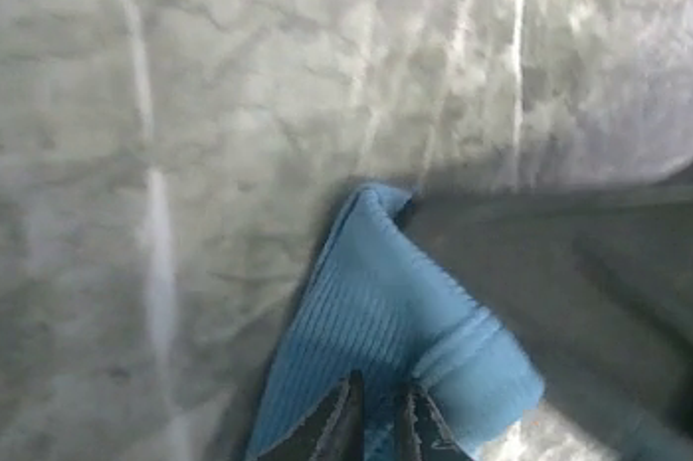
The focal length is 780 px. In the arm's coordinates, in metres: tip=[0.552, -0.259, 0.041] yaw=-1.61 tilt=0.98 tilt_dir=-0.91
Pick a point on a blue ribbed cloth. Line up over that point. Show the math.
Blue ribbed cloth: pixel (383, 313)
Spot straight below the gripper: (368, 392)
Gap right in the picture ≈ 0.004 m
Gap up in the picture ≈ 0.015 m
Picture right, in the arm's axes = (cos(yaw), sin(yaw)) = (cos(-1.61), sin(-1.61)) = (-0.039, -0.999)
Picture up, in the arm's axes = (-sin(yaw), cos(yaw)) = (0.999, -0.039)
Move = gap right × picture right + gap up × picture up = 0.004 × (-0.039, -0.999) + 0.015 × (0.999, -0.039) = (0.015, -0.005) m
Goal = tip + move = (0.552, -0.259) + (0.015, -0.005) = (0.567, -0.264) m
Distance to move = √(0.015² + (-0.005)²) = 0.016 m
Lined up before the move (within 0.02 m)? 0.016 < 0.02, so yes
